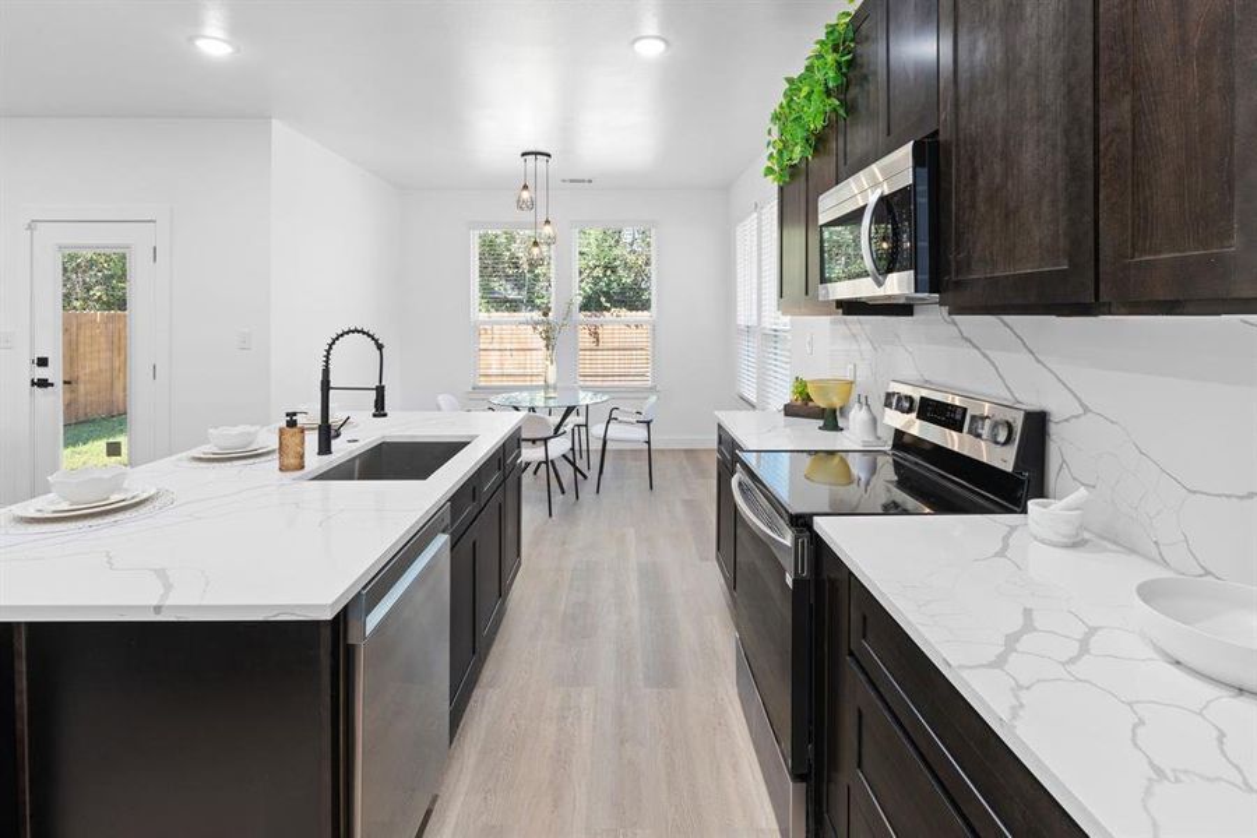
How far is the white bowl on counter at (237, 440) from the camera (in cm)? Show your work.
Endpoints: (208, 439), (258, 436)
Physical span ≈ 16.5 cm
Apparent span = √((258 − 208)² + (439 − 436)²) = 50 px
Focal length ≈ 770 px
Distance from the camera = focal length × physical span / apparent span = 770 × 16.5 / 50 = 254.1 cm
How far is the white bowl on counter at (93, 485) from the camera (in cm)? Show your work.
Endpoints: (50, 489), (127, 478)
Physical span ≈ 17.9 cm
Apparent span = √((127 − 50)² + (489 − 478)²) = 78 px
Distance from the camera = focal length × physical span / apparent span = 770 × 17.9 / 78 = 176.7 cm
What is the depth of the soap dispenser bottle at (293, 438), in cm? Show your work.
Endpoints: (291, 410), (291, 472)
Physical span ≈ 18.3 cm
Apparent span = 472 − 410 = 62 px
Distance from the camera = focal length × physical span / apparent span = 770 × 18.3 / 62 = 227.3 cm
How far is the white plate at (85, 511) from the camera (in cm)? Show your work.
Endpoints: (10, 512), (156, 497)
Physical span ≈ 34.0 cm
Apparent span = √((156 − 10)² + (512 − 497)²) = 147 px
Distance from the camera = focal length × physical span / apparent span = 770 × 34.0 / 147 = 178.1 cm
